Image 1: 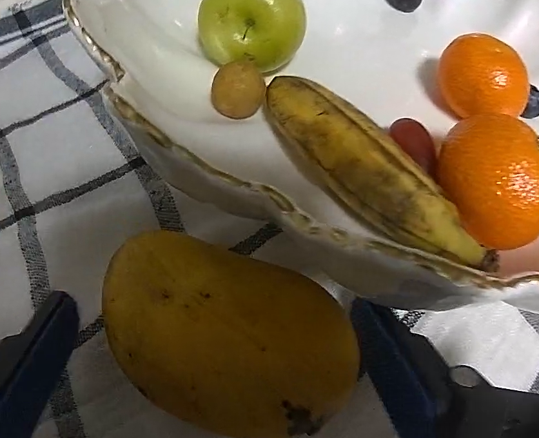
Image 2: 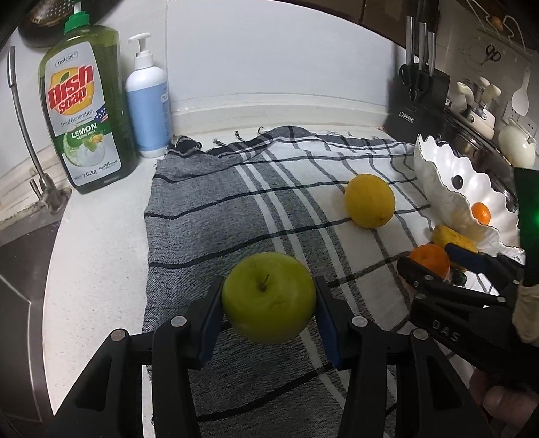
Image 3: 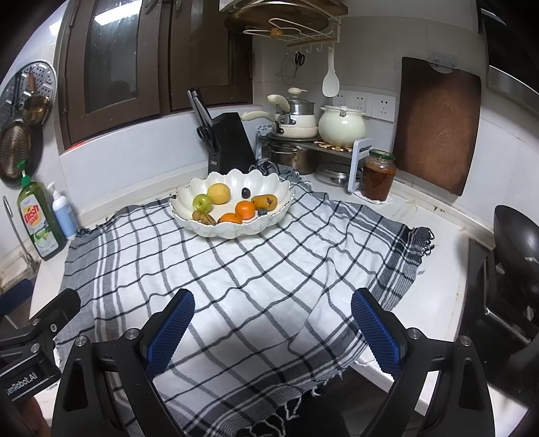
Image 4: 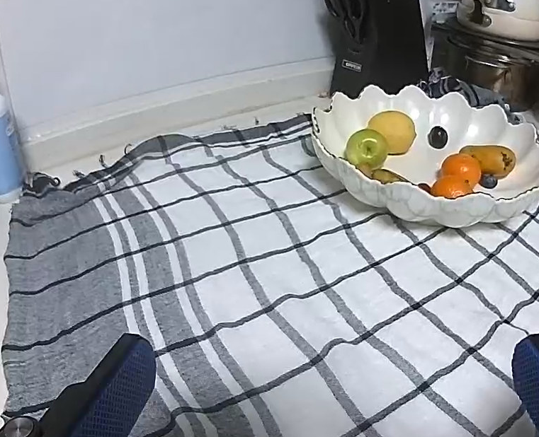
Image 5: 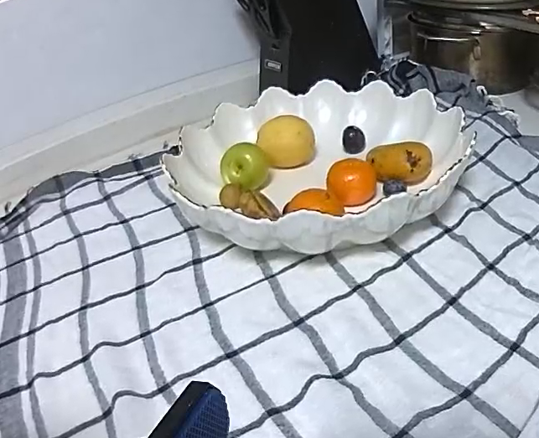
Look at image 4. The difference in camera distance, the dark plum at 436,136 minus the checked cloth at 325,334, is nine inches.
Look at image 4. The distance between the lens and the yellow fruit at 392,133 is twenty inches.
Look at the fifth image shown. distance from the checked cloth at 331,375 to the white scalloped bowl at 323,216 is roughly four inches
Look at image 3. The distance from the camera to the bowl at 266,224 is fifteen inches.
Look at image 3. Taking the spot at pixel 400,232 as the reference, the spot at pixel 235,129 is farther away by seven inches.
